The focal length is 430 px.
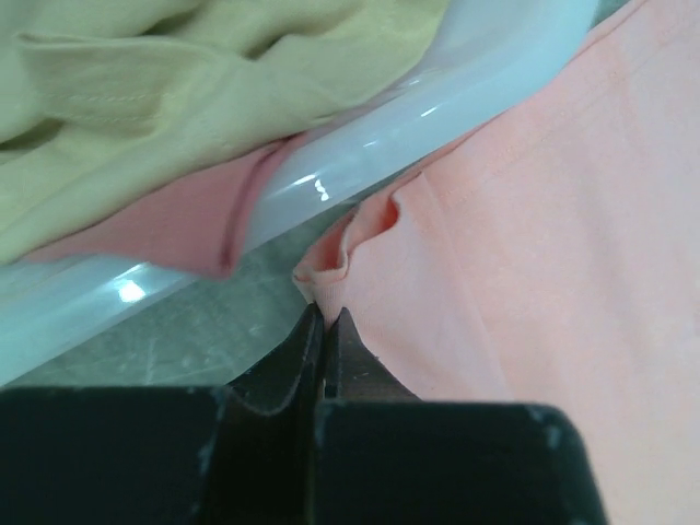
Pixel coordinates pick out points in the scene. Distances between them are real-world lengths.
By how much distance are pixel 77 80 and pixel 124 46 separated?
1.6 cm

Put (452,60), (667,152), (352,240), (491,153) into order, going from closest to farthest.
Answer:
1. (452,60)
2. (352,240)
3. (491,153)
4. (667,152)

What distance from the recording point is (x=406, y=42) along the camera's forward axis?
125 mm

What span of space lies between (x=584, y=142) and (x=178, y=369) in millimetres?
233

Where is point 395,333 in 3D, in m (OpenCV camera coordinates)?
(0.023, 0.034, 0.214)

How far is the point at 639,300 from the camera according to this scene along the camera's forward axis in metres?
0.252

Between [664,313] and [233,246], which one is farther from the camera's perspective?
[664,313]

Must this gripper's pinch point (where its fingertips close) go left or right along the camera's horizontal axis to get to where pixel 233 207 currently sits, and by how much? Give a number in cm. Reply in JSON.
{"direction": "left", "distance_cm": 1.7}

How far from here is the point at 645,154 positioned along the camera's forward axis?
23.3 cm

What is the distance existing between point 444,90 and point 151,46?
7.6 cm

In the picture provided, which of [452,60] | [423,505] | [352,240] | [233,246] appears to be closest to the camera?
[423,505]

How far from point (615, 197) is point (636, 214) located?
0.062 ft

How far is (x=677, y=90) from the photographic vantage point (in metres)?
0.231

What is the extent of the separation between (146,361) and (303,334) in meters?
0.117

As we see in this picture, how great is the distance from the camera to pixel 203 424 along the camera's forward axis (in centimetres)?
3.3

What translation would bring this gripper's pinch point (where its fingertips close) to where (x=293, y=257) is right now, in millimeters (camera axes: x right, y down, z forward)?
(-20, -21, 53)

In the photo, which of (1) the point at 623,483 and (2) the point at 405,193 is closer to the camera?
(2) the point at 405,193

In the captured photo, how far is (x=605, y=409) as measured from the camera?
10.34 inches

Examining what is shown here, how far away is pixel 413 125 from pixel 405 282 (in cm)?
11.5

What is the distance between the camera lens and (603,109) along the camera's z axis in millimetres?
222

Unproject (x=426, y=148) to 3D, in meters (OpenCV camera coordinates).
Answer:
(0.019, -0.029, 0.107)

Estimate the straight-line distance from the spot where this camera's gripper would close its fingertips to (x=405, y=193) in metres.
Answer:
0.081

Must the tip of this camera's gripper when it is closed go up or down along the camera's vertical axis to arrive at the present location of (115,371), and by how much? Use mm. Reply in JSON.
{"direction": "down", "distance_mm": 30}

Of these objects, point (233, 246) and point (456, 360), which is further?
point (456, 360)

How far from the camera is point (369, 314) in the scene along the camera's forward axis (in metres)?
0.207

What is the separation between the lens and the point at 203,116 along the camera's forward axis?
10.6 centimetres

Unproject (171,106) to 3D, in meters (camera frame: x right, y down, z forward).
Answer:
(-0.049, -0.044, 0.118)
